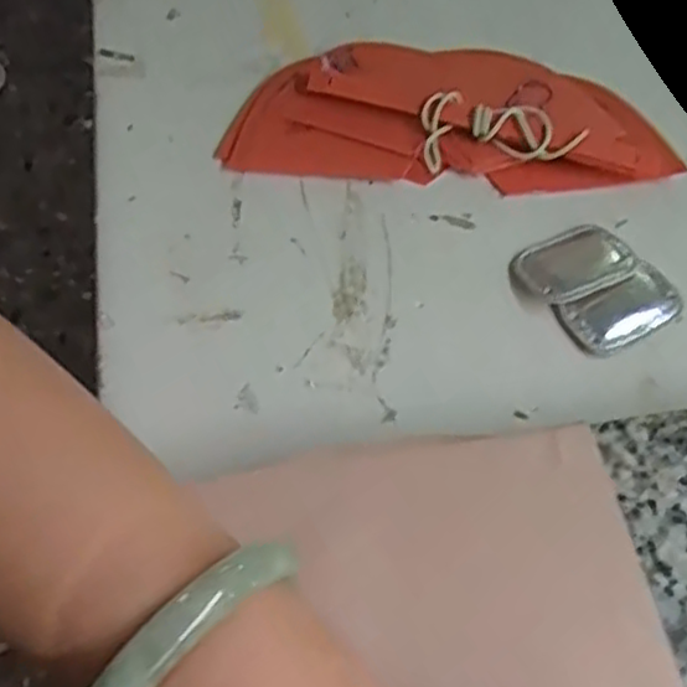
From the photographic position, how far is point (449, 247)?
35.9 cm

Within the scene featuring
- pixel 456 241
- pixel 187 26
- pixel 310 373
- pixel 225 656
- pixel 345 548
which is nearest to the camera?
pixel 225 656

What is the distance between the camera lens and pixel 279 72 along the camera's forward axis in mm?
397

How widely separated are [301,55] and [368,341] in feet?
0.535

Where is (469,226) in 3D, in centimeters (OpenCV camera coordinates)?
(5.5, -5.1, 36.5)

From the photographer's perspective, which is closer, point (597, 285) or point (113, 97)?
point (597, 285)

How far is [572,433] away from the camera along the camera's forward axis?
289 mm

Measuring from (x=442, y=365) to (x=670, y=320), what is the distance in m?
0.097

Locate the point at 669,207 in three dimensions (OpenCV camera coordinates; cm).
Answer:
(14.4, -6.0, 37.2)

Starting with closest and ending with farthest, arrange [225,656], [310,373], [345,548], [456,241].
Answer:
1. [225,656]
2. [345,548]
3. [310,373]
4. [456,241]

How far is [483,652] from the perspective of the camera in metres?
0.251

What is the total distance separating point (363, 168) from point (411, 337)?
3.41 inches

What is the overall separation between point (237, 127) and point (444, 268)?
116 mm

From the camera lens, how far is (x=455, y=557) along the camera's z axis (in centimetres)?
26.2

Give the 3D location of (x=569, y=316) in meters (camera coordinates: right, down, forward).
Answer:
(0.091, -0.011, 0.341)

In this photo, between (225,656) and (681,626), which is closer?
(225,656)

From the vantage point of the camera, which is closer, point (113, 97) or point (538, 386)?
point (538, 386)

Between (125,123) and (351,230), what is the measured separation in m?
0.114

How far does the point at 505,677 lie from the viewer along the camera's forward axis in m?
0.250

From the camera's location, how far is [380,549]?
254 millimetres

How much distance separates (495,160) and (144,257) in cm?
16.0

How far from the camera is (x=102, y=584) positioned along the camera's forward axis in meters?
0.182

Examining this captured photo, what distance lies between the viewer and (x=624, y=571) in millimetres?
269
